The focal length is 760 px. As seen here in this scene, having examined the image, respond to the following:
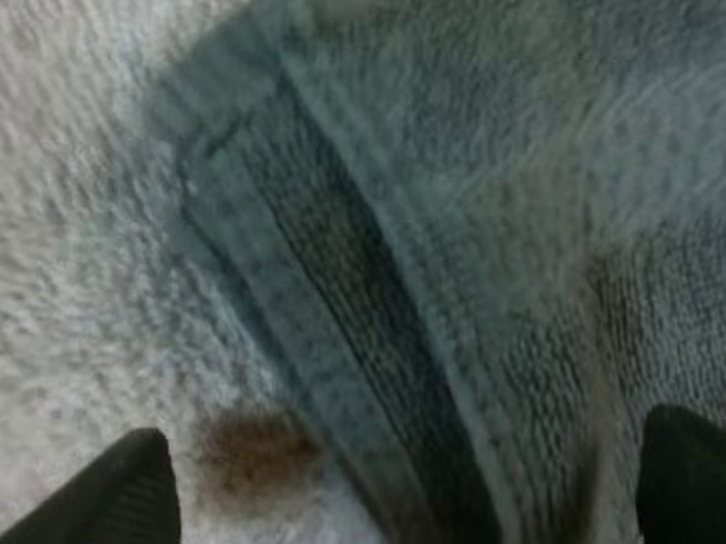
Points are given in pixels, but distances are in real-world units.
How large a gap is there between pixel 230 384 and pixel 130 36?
0.183ft

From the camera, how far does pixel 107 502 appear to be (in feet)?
0.260

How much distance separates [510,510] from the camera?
144 mm

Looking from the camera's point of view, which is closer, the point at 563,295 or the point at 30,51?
the point at 30,51

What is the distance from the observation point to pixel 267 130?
121 millimetres

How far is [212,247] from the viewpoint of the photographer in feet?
0.396

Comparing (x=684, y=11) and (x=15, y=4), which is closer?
(x=15, y=4)

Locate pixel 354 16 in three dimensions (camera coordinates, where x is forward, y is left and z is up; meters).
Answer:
(0.122, 0.001, 0.040)

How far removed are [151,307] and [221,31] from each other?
0.143 feet

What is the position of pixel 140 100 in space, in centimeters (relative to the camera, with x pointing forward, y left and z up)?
(11.5, 3.3, 2.5)

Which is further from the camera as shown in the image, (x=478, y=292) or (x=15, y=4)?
(x=478, y=292)

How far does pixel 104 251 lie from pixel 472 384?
0.066m

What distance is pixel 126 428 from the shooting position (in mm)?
120

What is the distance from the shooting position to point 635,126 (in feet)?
0.455

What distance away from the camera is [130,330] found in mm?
118

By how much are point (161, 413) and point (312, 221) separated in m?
0.039

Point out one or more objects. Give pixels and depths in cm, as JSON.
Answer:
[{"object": "towel", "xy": [480, 230], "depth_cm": 13.3}]

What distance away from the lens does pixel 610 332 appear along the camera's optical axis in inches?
5.71
